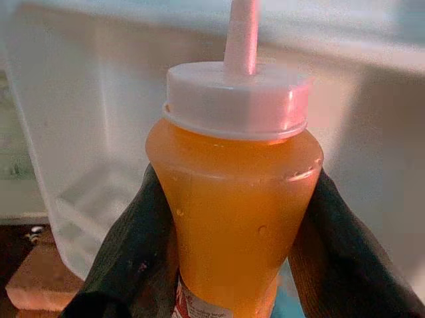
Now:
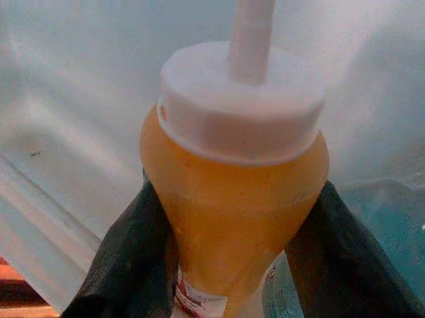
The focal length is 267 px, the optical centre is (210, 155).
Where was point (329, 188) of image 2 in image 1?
on the gripper
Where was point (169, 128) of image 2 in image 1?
moved
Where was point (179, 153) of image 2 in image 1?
moved
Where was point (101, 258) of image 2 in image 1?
on the gripper
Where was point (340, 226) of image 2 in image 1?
on the gripper
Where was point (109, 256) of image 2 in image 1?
on the gripper
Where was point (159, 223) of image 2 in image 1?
on the gripper
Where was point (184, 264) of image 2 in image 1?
on the gripper
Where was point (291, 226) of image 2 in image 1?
on the gripper
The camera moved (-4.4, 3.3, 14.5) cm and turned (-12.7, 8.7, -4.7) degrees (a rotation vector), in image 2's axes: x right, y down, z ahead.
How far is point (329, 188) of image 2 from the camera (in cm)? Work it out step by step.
In image 1: it moves with the camera, so can't triangulate
Depth ≈ 6.7 cm
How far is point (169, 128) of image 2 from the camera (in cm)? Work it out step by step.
In image 1: it moved, so can't triangulate
Depth ≈ 6.2 cm
